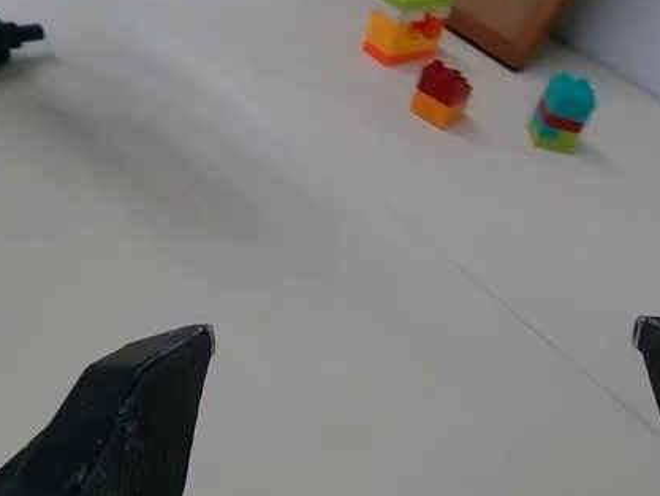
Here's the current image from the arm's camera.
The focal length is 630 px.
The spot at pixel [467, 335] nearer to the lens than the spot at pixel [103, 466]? No.
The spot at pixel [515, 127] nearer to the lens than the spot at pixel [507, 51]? Yes.
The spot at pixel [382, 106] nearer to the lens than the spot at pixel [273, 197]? No.
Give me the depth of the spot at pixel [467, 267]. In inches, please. About 13.9 inches.
